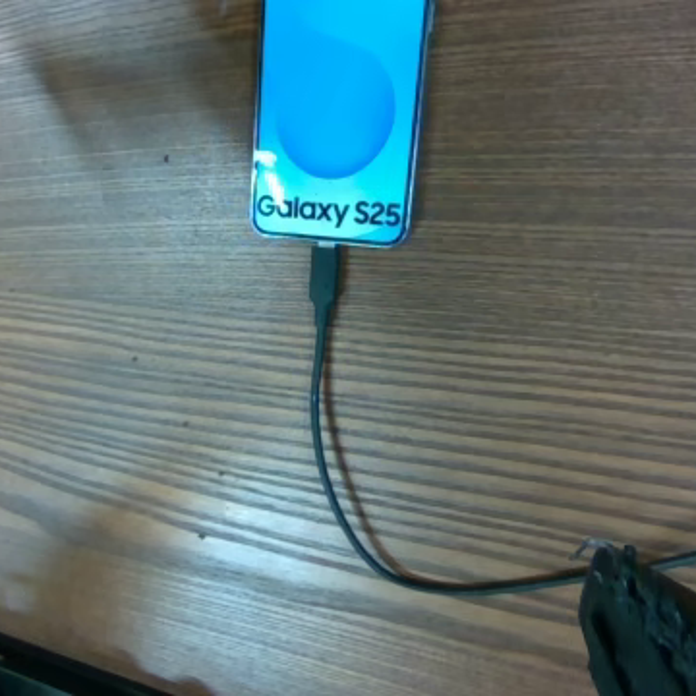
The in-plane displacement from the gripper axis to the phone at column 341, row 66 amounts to 2.2 centimetres right and 6.9 centimetres up.
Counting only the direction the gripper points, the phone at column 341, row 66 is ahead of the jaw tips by 19.6 centimetres.
